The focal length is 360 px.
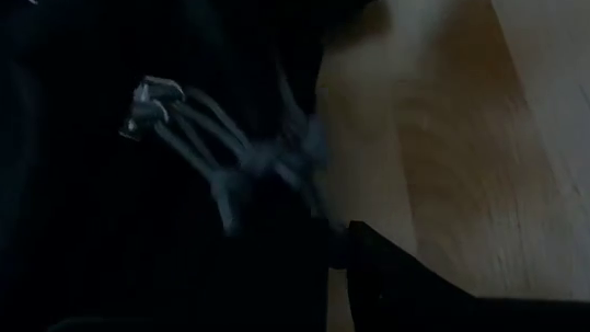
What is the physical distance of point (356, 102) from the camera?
0.488ft

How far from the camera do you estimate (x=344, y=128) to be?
0.482ft

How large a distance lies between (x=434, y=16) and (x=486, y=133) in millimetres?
57

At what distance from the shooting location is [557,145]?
0.367 feet

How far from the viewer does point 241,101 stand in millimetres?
123

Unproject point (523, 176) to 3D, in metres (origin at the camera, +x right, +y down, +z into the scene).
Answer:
(0.074, 0.004, 0.113)

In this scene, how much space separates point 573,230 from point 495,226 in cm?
2.0

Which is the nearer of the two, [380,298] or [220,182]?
[380,298]

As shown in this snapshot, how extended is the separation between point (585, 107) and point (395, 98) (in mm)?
61

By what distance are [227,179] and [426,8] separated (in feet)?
0.361

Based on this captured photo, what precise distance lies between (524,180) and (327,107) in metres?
0.078

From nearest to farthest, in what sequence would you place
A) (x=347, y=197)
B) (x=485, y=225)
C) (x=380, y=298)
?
(x=380, y=298)
(x=485, y=225)
(x=347, y=197)

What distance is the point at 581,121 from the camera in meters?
0.111

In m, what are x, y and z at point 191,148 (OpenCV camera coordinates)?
(-0.037, -0.006, 0.127)

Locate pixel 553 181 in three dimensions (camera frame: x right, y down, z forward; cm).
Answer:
(8.0, 0.5, 10.9)

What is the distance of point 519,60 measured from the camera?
12.7cm

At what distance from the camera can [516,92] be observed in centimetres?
12.3

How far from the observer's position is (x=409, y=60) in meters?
0.145

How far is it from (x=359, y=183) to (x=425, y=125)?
0.033 m

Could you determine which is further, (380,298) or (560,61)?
(560,61)

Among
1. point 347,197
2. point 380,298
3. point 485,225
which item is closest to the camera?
point 380,298

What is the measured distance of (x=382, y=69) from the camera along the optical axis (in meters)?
0.149

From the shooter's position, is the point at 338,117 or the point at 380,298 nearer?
the point at 380,298
